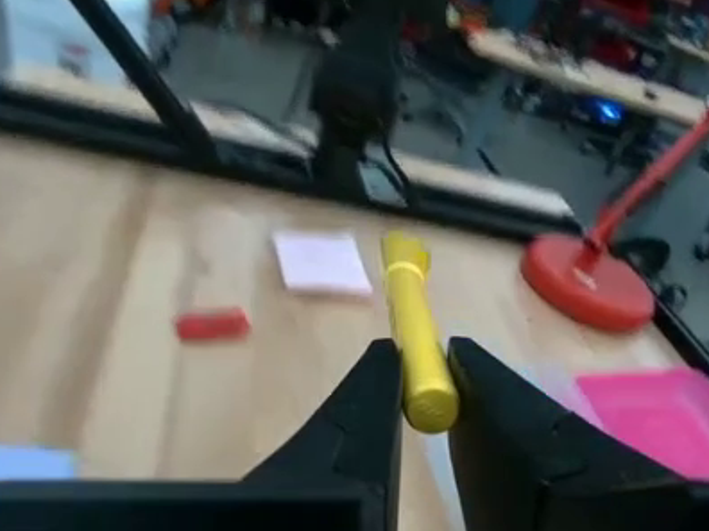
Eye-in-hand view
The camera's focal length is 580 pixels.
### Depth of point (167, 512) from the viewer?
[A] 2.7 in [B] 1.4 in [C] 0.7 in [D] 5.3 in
B

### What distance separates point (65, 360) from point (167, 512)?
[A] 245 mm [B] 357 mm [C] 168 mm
B

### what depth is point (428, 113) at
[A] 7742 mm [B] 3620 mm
B

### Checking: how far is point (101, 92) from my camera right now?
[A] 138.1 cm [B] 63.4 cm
B

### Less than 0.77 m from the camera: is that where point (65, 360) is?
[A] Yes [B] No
A

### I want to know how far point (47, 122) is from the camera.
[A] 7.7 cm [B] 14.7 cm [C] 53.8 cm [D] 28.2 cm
C

